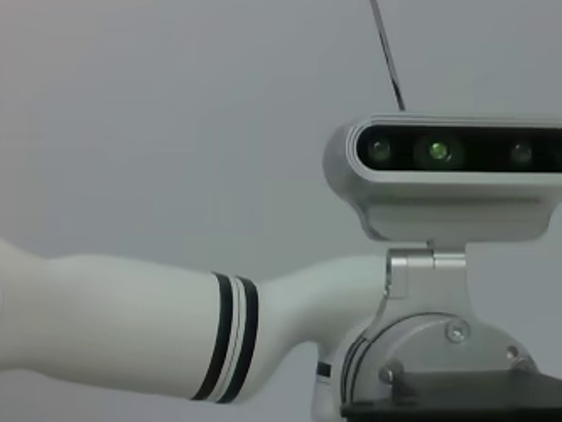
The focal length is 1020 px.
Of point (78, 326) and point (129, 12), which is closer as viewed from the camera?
point (78, 326)

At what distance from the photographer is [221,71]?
0.763 m

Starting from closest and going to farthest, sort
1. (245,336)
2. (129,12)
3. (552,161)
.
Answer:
(552,161) < (245,336) < (129,12)

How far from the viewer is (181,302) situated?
1.419 feet

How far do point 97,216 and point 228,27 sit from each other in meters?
0.169

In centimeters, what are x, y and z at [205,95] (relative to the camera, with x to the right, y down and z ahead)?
(-5.6, -8.5, 76.4)

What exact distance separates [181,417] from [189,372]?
0.366 m

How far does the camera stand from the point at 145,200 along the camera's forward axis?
30.30 inches

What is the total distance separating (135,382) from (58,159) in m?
0.366

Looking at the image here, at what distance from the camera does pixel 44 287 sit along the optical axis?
0.414m

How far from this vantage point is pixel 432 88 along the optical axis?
76.9 cm

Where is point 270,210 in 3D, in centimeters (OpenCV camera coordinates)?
(-0.8, -0.1, 77.1)

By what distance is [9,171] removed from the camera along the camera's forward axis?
76.8 centimetres

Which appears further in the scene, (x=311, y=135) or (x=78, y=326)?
(x=311, y=135)

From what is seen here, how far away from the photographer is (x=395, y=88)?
2.504 ft

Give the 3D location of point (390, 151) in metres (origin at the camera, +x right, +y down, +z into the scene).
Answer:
(0.039, -0.022, 0.364)

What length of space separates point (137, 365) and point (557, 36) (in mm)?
473

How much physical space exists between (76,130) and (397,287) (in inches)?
16.83

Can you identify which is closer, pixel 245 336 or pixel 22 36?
pixel 245 336

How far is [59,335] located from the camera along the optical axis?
0.415 metres

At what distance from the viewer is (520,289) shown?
780 millimetres

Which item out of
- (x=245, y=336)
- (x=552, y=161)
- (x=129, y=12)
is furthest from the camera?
(x=129, y=12)

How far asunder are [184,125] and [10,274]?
0.370 m
